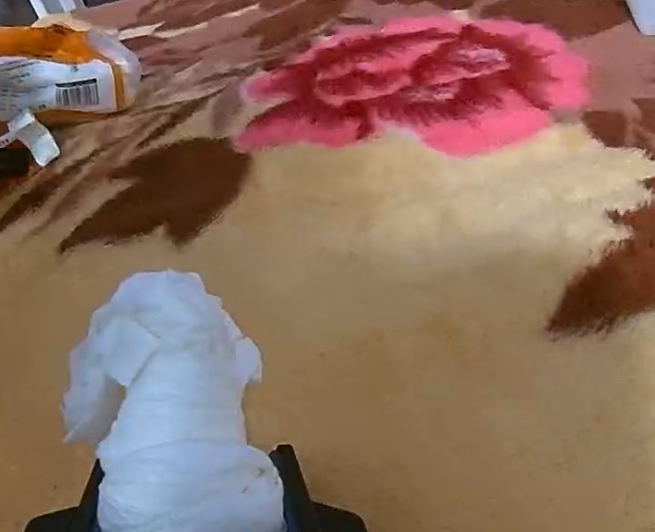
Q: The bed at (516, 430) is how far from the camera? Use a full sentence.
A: The bed at (516, 430) is at a depth of 12.3 cm.
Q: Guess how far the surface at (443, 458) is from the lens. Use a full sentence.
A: Seen from the camera, the surface at (443, 458) lies at a depth of 12.3 cm.
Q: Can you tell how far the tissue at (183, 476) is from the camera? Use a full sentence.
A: The range from the camera to the tissue at (183, 476) is 9.4 cm.
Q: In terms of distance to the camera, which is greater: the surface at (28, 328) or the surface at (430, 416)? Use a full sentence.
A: Of the surface at (28, 328) and the surface at (430, 416), the more remote from the camera is the surface at (28, 328).
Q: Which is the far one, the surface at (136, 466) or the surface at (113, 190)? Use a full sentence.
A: From the camera's viewpoint, the farther of the surface at (136, 466) and the surface at (113, 190) is the surface at (113, 190).
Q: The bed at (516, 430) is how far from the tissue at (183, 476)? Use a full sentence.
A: A straight line from the tissue at (183, 476) to the bed at (516, 430) would be 7.6 cm long.
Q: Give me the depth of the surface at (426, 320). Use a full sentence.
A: The estimated depth of the surface at (426, 320) from the camera is 16.3 cm.
